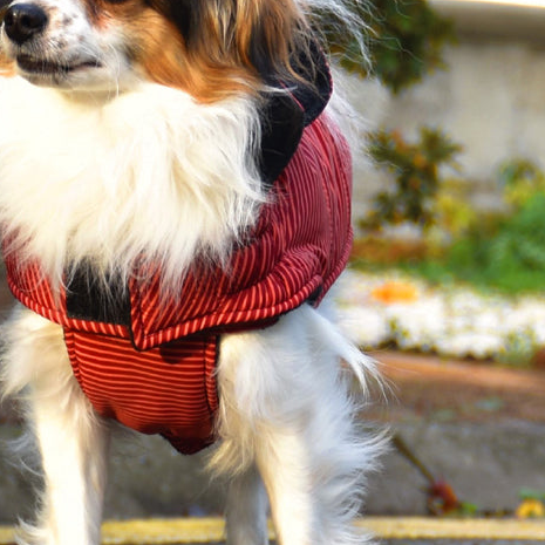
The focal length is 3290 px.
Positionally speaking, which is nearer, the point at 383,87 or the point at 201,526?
the point at 201,526

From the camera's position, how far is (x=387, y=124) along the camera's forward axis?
57.8 feet

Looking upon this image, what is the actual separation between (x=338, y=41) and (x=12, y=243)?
5.27 ft

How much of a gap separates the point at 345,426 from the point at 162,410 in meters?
0.33

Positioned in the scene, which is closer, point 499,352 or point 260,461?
point 260,461

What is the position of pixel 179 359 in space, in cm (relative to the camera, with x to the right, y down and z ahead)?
(-14, 13, 486)

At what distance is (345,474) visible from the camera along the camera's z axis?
17.1 feet

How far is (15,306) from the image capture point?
5.38m

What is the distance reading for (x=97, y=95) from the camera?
4.78m

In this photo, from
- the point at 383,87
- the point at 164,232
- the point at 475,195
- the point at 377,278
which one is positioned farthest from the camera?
the point at 475,195

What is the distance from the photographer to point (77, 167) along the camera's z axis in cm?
482

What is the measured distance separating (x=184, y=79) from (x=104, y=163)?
0.17m

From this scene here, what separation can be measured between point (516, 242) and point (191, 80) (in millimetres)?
11670

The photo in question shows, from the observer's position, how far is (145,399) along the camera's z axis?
497 centimetres

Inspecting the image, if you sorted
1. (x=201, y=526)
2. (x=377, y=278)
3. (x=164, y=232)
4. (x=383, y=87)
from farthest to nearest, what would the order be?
1. (x=377, y=278)
2. (x=383, y=87)
3. (x=201, y=526)
4. (x=164, y=232)

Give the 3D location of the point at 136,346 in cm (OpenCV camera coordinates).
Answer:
(-20, 11, 483)

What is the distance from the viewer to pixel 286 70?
16.0 ft

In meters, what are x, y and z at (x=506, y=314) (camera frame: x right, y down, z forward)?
(0.99, 0.18, 13.83)

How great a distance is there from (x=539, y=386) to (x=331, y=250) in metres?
4.16

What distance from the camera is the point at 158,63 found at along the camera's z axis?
4783 mm

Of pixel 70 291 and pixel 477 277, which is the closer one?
pixel 70 291

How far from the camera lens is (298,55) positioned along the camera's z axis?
4.98 metres

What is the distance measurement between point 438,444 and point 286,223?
2.77m
